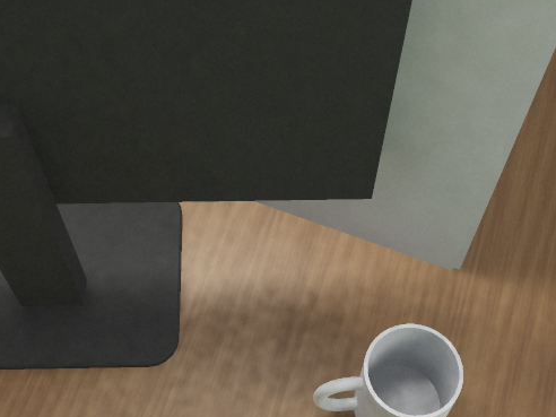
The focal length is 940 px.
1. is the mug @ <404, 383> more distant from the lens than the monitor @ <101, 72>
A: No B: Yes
B: Yes
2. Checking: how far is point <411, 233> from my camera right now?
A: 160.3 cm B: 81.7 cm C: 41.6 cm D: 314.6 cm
B: 81.7 cm
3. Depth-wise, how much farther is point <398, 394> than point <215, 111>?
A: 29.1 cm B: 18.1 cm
B: 18.1 cm
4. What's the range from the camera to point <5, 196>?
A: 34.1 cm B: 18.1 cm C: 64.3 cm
C: 64.3 cm
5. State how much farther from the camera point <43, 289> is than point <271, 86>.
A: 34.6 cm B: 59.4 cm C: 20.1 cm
C: 20.1 cm
